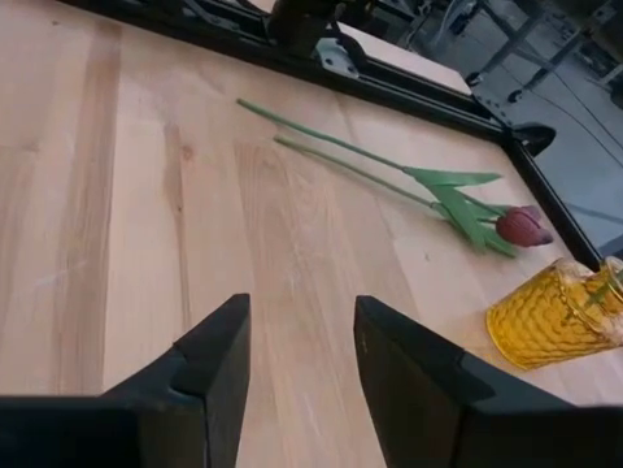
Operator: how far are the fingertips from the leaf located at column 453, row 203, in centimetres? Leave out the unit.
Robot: 35.9
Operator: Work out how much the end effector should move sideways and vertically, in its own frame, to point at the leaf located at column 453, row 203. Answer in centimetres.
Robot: right: 17.8; down: 6.0
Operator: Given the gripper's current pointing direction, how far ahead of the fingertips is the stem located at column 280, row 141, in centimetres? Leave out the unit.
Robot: 28.7
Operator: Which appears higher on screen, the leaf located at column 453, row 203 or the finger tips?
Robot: the leaf located at column 453, row 203
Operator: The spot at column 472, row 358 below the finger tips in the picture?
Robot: yes
